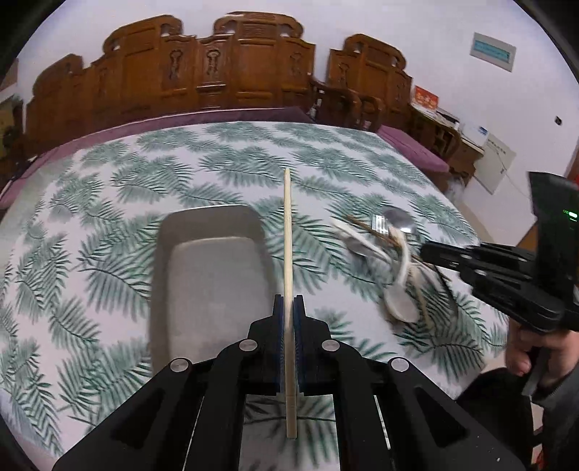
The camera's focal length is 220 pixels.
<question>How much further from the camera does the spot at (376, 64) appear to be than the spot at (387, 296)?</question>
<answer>0.801 m</answer>
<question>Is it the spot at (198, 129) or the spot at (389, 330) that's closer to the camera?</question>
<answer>the spot at (389, 330)</answer>
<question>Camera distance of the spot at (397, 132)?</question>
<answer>1.254 m</answer>
